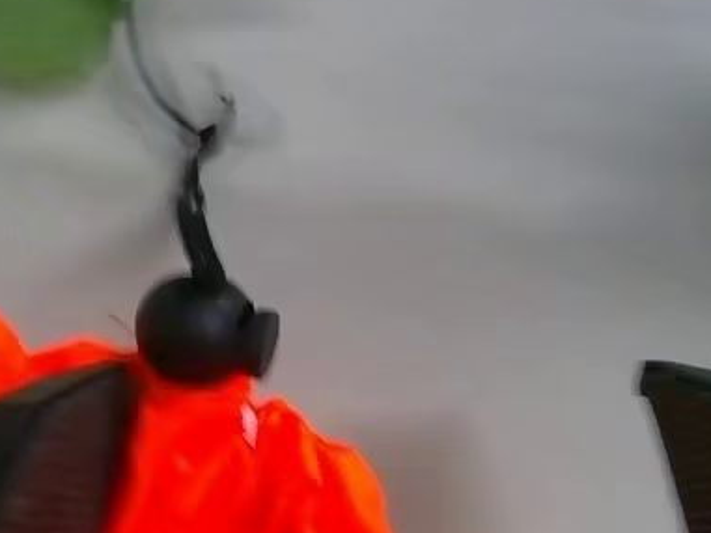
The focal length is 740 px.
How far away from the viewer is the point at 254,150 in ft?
0.584

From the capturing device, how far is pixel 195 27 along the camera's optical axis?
8.18 inches

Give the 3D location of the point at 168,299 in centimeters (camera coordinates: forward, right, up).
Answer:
(11.0, -2.8, -0.5)

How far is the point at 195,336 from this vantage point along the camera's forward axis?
4.18 inches

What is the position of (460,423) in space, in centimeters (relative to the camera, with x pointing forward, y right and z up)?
(13.1, 1.9, -2.8)

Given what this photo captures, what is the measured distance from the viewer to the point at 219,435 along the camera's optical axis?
3.97 inches

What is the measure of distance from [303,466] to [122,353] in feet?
0.116

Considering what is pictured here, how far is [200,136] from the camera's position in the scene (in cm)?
17.9

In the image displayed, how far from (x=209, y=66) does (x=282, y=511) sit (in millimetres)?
137

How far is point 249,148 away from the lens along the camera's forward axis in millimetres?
178

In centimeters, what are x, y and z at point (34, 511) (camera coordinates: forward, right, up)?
(6.7, -3.1, -2.3)

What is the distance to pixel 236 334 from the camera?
0.110m

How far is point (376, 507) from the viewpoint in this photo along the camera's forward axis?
97 millimetres

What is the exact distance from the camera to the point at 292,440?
10.1cm
